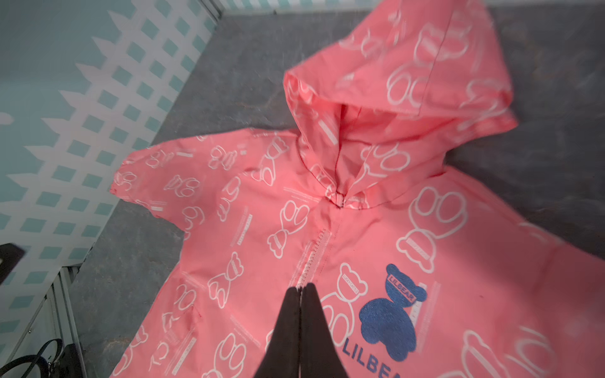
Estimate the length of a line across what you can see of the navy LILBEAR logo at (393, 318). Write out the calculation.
True size ≈ 5.6 cm
Opposite edges: (380, 341), (415, 284)
Apparent size = √((415 - 380)² + (341 - 284)²) = 67 px
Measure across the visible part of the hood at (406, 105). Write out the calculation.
True size ≈ 17.0 cm
Opposite edges: (357, 26), (443, 162)
Apparent size = √((443 - 357)² + (162 - 26)²) = 161 px
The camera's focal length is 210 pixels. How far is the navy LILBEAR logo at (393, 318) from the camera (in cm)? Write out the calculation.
Depth = focal length · true size / apparent size = 210 · 5.6 / 67 = 17.6 cm
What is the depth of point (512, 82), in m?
0.206
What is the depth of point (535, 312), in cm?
14.1
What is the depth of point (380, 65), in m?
0.210
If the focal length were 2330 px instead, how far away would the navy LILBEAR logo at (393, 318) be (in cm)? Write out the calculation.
Depth = focal length · true size / apparent size = 2330 · 5.6 / 67 = 194.7 cm
